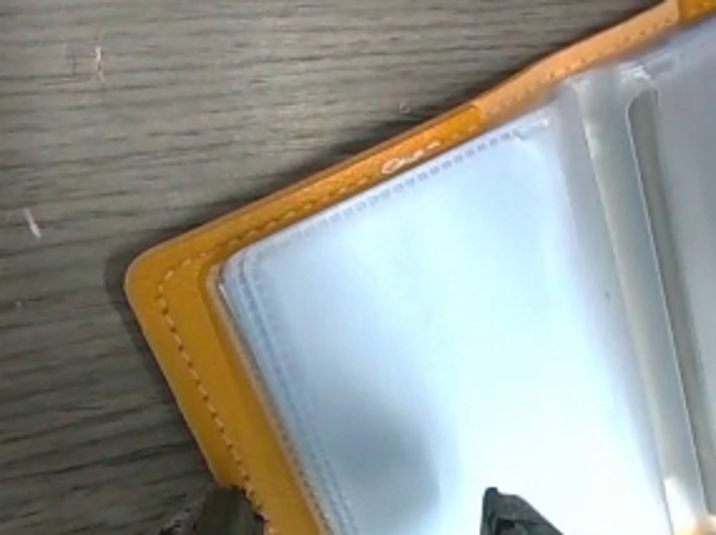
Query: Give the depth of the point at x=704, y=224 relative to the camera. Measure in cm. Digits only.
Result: 17.3
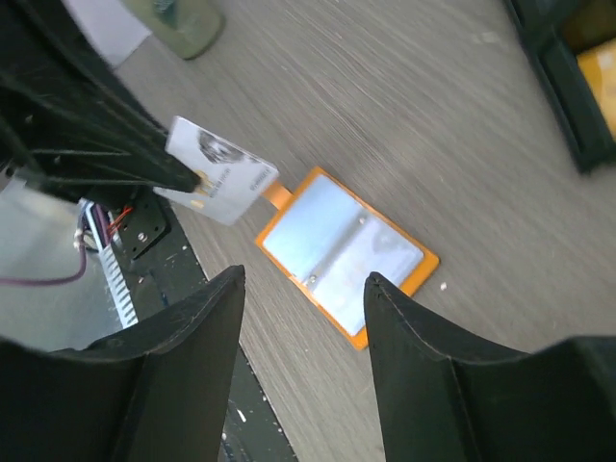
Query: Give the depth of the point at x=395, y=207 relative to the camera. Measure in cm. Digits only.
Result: 34.7
